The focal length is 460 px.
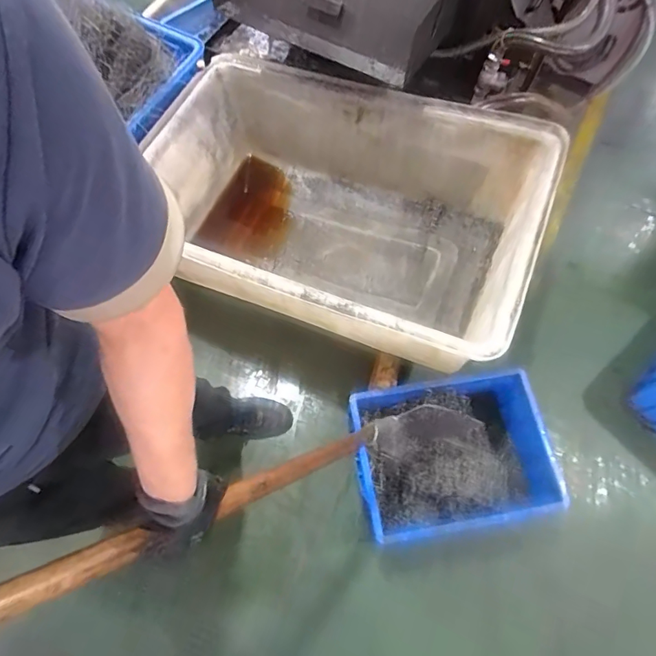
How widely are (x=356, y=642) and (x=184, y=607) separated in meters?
0.414

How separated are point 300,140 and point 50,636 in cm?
147.7

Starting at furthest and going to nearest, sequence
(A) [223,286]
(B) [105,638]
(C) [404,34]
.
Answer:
(A) [223,286]
(C) [404,34]
(B) [105,638]

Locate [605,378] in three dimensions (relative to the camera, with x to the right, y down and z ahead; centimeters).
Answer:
(85.3, 15.6, 141.6)

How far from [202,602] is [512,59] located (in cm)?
162.6

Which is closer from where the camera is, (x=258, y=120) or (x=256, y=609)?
(x=256, y=609)

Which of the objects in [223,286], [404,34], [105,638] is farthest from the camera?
[223,286]

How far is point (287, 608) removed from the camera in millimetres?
1113

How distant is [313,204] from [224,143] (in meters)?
0.343

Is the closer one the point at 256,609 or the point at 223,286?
the point at 256,609

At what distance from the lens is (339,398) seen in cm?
132.2

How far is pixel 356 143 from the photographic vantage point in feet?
4.670

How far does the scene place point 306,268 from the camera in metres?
1.462

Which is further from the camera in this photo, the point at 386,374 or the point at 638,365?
the point at 638,365

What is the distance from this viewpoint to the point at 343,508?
121.3cm

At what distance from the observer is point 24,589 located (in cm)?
44.1

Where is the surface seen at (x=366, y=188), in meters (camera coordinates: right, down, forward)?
(0.127, -0.461, 1.523)

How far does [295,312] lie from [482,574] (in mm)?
823

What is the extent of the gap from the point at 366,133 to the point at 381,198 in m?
0.214

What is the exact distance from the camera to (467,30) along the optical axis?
4.517 ft

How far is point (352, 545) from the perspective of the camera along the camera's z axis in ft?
3.861

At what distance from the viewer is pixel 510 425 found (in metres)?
1.201

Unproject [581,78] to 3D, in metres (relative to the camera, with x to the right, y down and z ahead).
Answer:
(0.990, -0.972, 1.794)
